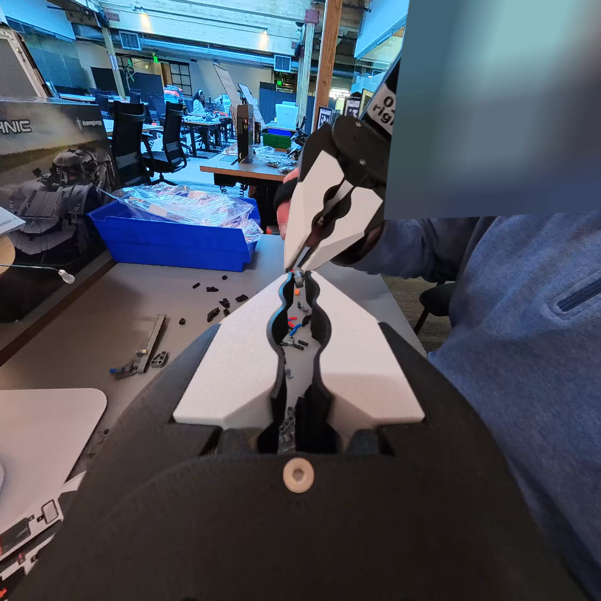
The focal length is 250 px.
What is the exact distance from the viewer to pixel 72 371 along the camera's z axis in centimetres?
31.6

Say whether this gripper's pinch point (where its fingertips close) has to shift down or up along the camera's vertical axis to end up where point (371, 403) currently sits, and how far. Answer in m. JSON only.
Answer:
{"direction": "down", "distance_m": 0.043}

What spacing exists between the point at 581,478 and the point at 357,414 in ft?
0.860

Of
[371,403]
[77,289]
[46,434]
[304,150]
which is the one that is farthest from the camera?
[77,289]

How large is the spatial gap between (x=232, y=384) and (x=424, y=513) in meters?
0.051

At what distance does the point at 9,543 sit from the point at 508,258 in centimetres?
49.7

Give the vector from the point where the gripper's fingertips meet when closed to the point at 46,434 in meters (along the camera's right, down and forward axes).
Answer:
(-0.255, 0.149, 0.101)

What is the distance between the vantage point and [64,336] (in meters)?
0.358

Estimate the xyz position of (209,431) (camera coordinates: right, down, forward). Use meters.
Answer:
(-0.022, 0.032, 0.061)

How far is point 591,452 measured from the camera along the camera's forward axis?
0.191 m

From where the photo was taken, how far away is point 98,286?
0.455m

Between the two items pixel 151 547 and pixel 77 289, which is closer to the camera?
pixel 151 547

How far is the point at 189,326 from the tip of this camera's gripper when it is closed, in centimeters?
30.9

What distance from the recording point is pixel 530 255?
245 millimetres

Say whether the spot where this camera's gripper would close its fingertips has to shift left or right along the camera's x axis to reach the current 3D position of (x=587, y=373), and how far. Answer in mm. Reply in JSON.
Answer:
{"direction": "right", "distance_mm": 223}

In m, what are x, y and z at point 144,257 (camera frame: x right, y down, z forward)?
(-0.321, -0.089, 0.518)

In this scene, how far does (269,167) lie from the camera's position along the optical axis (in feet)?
5.705

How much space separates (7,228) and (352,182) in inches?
12.71

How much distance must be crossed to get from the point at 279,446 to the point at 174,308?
0.952ft

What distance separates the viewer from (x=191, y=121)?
15.827 feet

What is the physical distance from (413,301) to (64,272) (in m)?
1.951

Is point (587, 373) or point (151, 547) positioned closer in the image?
point (151, 547)

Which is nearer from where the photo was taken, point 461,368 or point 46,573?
point 46,573

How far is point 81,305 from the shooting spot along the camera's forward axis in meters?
0.411

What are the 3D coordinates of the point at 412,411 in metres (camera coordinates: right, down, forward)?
(0.029, 0.029, 0.065)

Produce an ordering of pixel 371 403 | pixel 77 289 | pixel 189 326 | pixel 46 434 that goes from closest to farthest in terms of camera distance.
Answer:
pixel 371 403
pixel 46 434
pixel 189 326
pixel 77 289

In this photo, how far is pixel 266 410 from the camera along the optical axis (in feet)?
0.229
